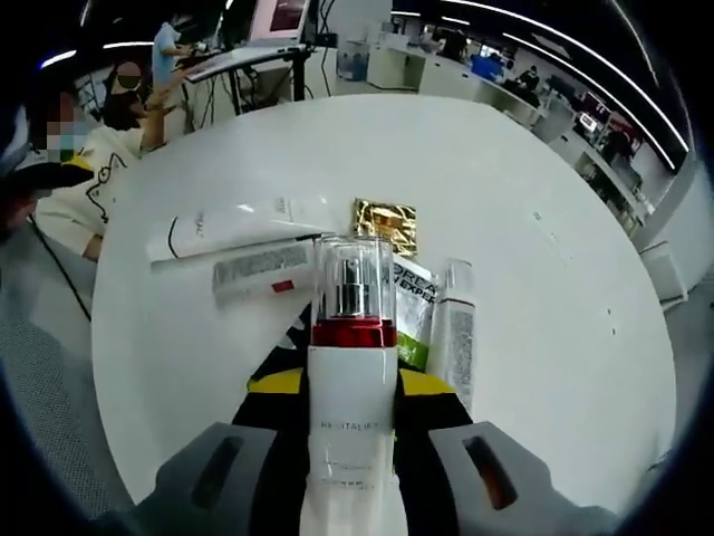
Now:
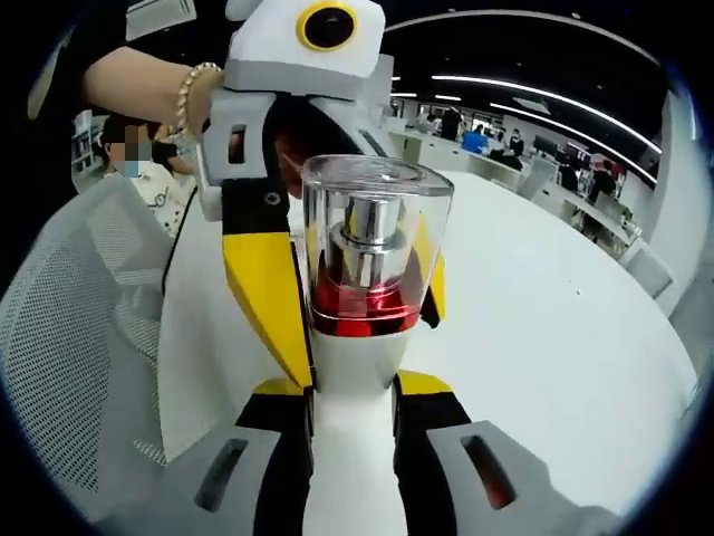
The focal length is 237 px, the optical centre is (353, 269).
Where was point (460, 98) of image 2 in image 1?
[468, 23]
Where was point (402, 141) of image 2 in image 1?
[403, 58]
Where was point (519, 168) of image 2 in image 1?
[535, 105]
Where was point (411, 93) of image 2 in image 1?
[414, 12]
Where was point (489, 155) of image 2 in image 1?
[502, 85]
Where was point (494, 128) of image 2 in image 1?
[505, 57]
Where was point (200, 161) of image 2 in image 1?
moved
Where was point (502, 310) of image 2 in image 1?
[537, 396]
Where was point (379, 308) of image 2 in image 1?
moved
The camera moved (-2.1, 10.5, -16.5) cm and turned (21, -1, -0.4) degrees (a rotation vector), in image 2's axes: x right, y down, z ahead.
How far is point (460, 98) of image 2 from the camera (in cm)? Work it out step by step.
Match in image 1: (468, 23)
Lens distortion: too large to triangulate
Estimated depth ≈ 409.0 cm
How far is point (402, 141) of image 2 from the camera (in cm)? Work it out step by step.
Match in image 1: (403, 58)
Lens distortion: too large to triangulate
Estimated depth ≈ 329.7 cm
